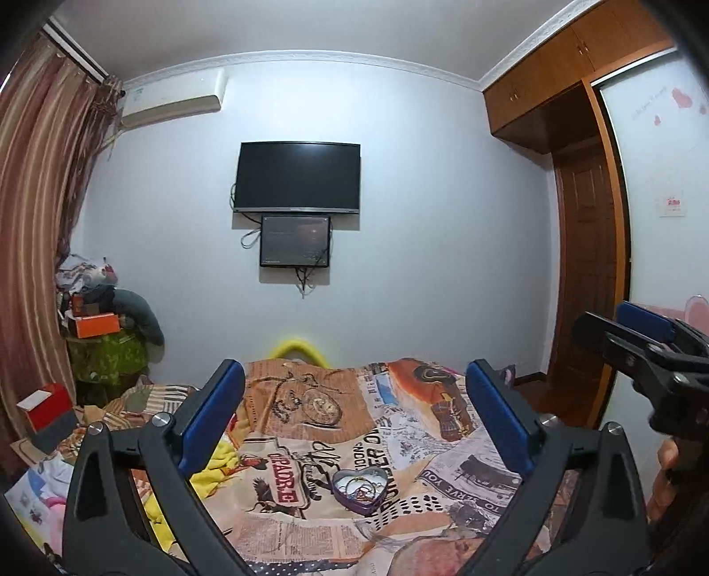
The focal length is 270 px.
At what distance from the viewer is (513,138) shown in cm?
168.6

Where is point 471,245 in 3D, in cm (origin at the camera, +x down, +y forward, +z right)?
(-27.9, 174.5, 79.9)

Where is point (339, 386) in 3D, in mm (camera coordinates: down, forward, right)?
(350, 899, -56)

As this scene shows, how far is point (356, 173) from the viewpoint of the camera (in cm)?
151.1

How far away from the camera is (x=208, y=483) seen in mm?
381

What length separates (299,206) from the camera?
1.466m

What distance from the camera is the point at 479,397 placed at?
11.3cm

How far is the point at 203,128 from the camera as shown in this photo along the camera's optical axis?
137.8 cm

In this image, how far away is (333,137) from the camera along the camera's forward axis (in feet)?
5.036

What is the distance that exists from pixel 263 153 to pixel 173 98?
861 millimetres

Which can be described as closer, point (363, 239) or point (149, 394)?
point (149, 394)

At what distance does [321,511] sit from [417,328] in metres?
1.455

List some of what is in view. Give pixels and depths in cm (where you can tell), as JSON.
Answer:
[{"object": "wall TV", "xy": [297, 177], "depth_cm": 145.1}, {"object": "curtain", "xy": [40, 222]}, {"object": "red box", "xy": [47, 406]}, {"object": "orange box", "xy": [98, 326]}, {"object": "patterned bedspread", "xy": [310, 443], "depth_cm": 61.3}, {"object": "wooden door", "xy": [585, 275], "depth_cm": 153.2}]

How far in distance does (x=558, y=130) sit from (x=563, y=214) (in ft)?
2.360

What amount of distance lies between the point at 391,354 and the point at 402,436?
3.754ft

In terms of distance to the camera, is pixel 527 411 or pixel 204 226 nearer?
pixel 527 411

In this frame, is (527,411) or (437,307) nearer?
(527,411)

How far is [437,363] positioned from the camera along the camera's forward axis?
1.771 m
